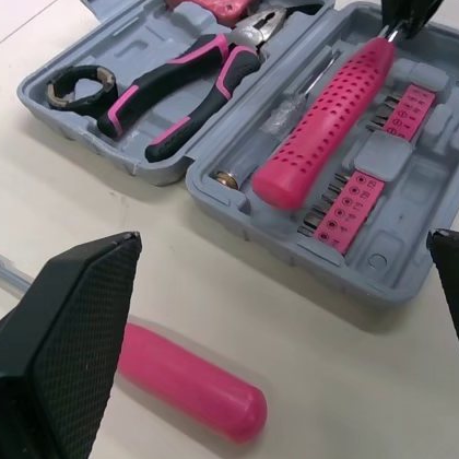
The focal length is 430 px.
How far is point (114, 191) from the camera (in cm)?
23.7
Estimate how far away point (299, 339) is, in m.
0.186
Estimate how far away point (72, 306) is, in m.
0.066
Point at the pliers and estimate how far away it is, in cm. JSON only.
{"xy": [233, 51], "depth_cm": 27.1}
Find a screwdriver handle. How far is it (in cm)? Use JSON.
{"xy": [283, 180], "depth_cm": 18.9}
